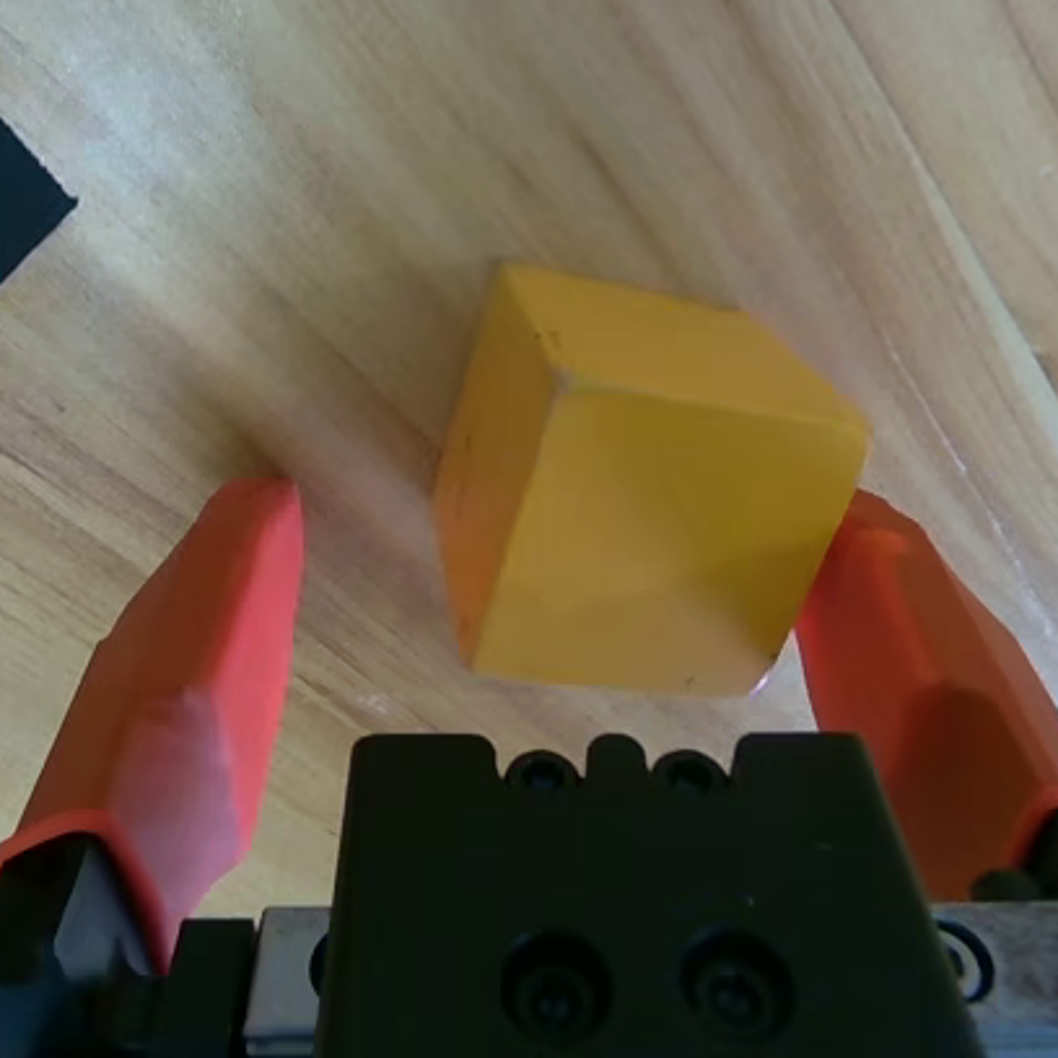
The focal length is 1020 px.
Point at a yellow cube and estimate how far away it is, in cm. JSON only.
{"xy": [646, 475], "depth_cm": 10.9}
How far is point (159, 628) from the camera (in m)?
0.110
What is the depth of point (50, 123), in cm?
12.1
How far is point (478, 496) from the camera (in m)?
0.127
